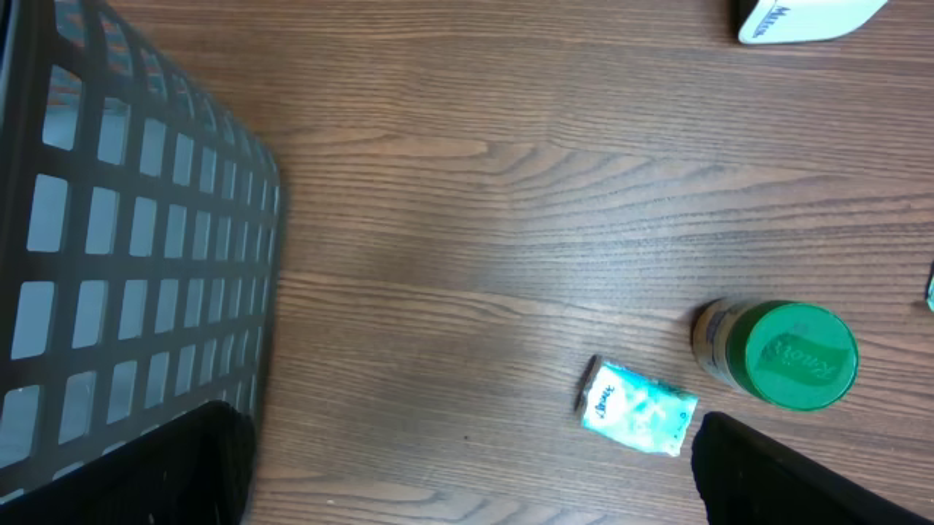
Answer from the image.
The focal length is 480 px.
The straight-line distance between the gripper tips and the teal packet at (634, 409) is twenty-eight centimetres.
